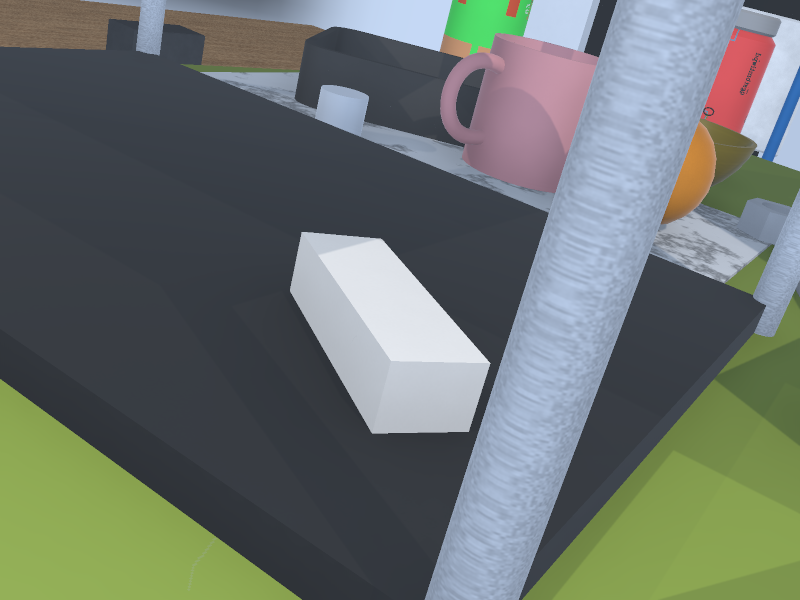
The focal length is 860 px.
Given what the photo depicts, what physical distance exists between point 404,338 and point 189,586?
8.3cm

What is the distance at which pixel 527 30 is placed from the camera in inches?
89.38

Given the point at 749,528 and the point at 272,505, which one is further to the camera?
the point at 749,528

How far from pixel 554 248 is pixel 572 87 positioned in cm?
42.9

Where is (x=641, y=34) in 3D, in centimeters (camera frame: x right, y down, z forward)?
(3.2, -3.5, 11.3)

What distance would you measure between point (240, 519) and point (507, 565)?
2.73 inches

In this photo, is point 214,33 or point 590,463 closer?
point 590,463

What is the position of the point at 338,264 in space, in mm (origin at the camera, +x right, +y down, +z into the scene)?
(-19, -11, 265)

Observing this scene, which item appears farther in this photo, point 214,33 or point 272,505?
point 214,33

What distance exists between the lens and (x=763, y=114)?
210.9 cm

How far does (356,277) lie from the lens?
0.849ft

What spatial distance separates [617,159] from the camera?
119 mm

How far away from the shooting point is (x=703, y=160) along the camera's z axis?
49.7cm

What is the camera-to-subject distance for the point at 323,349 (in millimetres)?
259

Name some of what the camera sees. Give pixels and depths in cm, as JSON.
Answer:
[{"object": "nut", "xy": [763, 219], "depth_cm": 57.0}, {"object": "mug", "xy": [521, 109], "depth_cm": 53.9}]

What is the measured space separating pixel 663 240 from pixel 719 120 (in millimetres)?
244

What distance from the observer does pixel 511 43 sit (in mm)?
536

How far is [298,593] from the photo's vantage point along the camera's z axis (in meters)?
0.185
